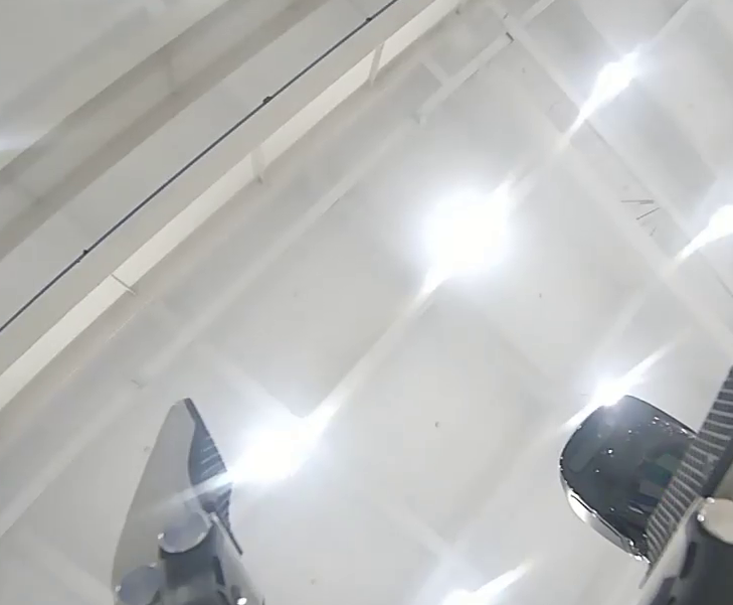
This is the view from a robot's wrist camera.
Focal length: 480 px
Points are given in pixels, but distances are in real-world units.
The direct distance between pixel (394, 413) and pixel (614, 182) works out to 2.67 meters.
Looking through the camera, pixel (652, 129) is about 4.05 meters away.
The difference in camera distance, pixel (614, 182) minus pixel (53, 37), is 0.73 meters.
